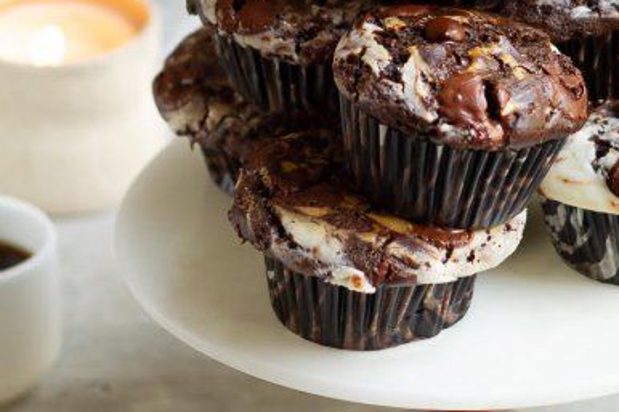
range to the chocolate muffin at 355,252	62.7 cm
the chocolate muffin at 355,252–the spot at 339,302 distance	2.1 cm
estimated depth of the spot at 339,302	64.1 cm
